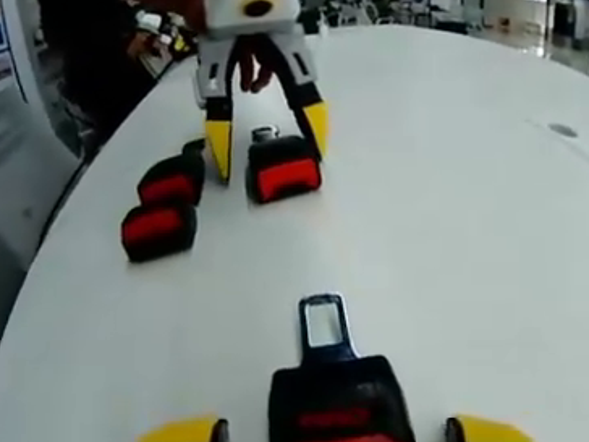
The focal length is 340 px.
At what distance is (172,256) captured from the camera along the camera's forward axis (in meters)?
0.225

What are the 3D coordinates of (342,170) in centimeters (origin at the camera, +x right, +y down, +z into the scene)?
(3.9, -4.2, 28.1)

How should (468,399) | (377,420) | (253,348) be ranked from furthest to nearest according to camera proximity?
(253,348), (468,399), (377,420)

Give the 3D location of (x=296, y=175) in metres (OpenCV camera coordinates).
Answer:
(0.001, -0.032, 0.241)

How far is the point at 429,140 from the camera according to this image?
0.312m

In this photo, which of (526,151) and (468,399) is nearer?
(468,399)

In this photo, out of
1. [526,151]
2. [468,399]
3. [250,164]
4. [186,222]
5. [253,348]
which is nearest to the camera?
[468,399]

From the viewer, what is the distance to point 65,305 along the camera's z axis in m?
0.204

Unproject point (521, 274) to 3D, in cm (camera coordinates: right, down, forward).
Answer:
(12.9, 2.7, 16.2)

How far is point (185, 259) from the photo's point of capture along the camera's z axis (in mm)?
219

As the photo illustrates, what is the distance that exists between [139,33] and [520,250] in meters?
1.231

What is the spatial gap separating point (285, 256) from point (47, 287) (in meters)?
0.204

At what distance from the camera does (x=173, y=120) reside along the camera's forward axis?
51.3 cm

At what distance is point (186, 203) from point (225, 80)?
0.113 meters

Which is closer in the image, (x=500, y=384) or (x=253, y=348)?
(x=500, y=384)

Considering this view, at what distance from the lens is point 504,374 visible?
4.69 inches

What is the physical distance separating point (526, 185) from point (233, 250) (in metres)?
0.234

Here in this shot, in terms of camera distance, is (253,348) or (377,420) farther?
(253,348)

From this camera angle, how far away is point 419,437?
4.20 inches

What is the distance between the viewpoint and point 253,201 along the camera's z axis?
262 mm

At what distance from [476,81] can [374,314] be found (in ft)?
1.698

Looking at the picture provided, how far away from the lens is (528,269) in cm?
16.4

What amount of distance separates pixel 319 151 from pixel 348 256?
0.118 m
